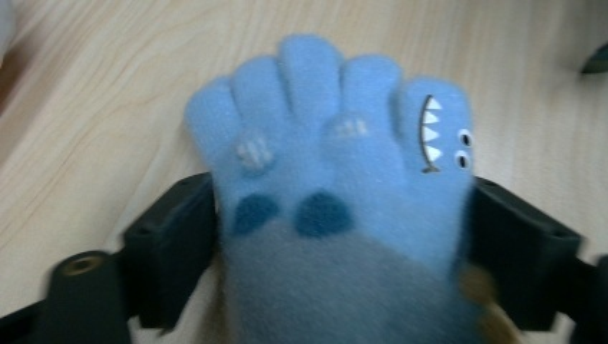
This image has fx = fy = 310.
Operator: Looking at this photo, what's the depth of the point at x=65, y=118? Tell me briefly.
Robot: 4.7 inches.
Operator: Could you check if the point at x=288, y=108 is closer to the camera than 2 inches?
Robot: Nope
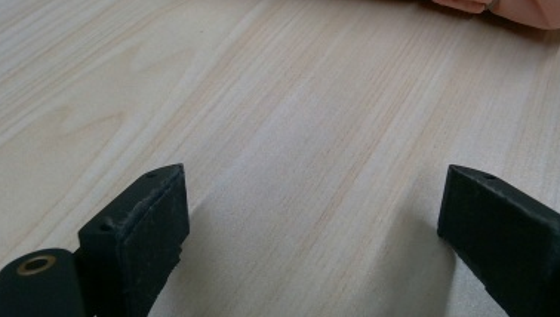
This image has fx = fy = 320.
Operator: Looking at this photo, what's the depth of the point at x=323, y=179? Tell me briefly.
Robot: 4.3 inches.
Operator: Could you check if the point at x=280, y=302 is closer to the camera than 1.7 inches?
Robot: Nope
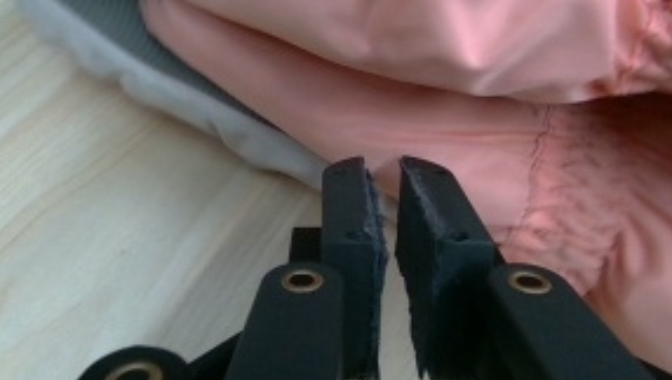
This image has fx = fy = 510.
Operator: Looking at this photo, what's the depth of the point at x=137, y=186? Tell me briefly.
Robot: 5.6 inches.
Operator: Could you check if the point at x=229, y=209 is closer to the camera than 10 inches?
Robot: Yep
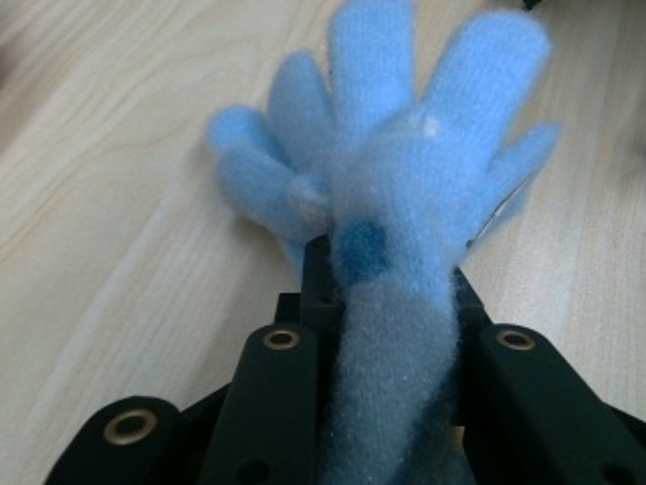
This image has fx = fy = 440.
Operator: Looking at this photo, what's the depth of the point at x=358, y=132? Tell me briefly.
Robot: 3.7 inches.
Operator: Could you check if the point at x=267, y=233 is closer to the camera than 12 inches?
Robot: Yep
